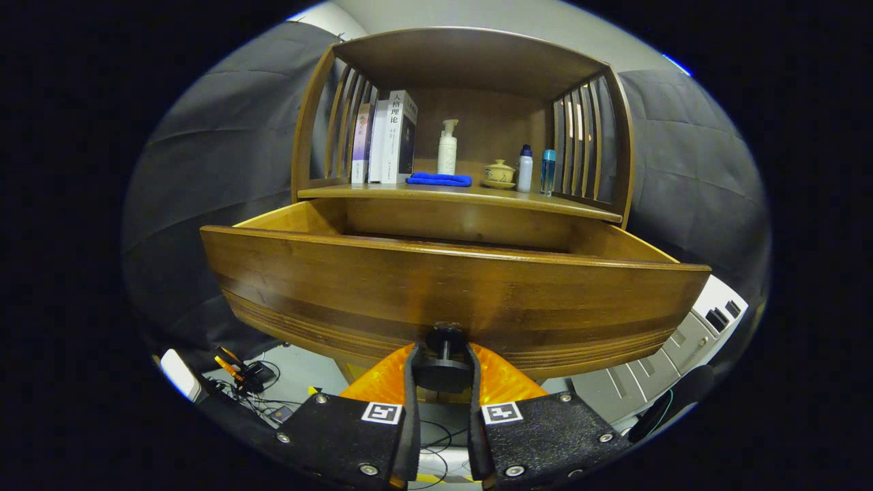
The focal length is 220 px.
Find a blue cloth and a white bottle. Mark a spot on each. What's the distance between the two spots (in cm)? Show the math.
Blue cloth: at (438, 179), depth ≈ 45.8 cm
White bottle: at (447, 154), depth ≈ 47.1 cm
Gap in the image plane ≈ 8.3 cm
Depth gap = 47.1 - 45.8 = 1.3 cm
Distance = √(gap in the image plane² + depth gap²) = √(8.3² + 1.3²) = 8.4 cm
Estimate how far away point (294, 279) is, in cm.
14.3
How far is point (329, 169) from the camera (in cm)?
37.3
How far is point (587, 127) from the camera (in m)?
0.320
